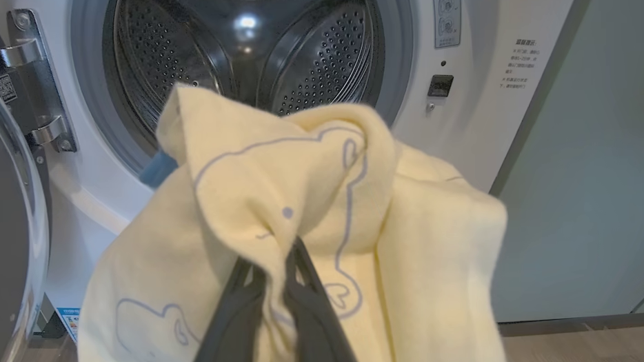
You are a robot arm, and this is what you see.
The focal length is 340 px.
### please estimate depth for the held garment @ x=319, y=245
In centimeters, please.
9.3

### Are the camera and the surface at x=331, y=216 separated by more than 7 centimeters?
yes

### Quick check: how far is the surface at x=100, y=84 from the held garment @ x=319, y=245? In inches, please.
12.6

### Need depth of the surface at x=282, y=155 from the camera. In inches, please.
3.4

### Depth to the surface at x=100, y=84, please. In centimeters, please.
30.3

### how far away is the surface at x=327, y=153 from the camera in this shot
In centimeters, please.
8.9

